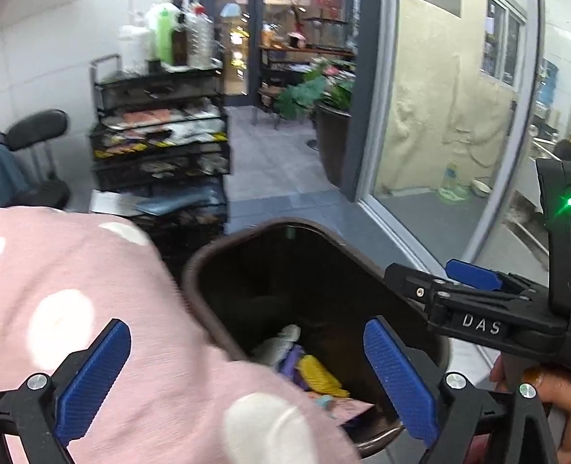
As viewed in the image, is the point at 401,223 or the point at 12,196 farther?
the point at 401,223

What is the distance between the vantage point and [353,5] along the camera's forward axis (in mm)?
3543

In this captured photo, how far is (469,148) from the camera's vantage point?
182.0 centimetres

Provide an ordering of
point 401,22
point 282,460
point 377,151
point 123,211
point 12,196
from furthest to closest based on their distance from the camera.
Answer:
1. point 377,151
2. point 401,22
3. point 12,196
4. point 123,211
5. point 282,460

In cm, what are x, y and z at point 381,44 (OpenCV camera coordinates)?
(51.3, -93.1, 120.7)

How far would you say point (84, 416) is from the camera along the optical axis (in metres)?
0.058

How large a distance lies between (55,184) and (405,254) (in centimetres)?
162.0

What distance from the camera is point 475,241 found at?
974 mm

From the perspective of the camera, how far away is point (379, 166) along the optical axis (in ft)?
5.263

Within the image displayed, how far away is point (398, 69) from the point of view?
1.293 meters

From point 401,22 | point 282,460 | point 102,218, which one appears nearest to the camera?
point 282,460

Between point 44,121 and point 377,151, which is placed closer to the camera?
point 44,121

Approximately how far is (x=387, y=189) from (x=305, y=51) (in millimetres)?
2916

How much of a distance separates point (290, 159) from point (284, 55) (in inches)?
85.40

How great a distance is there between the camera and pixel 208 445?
0.423 ft

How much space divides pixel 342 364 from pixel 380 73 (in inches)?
54.54

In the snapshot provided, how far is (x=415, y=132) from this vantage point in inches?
61.83

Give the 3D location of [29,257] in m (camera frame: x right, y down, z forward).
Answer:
(-0.257, 0.025, 0.214)

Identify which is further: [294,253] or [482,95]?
[482,95]

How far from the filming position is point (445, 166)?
182.8 cm

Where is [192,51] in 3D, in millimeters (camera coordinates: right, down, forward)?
(-232, -486, 652)

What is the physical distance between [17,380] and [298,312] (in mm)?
439

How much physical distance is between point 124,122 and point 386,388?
0.726 m
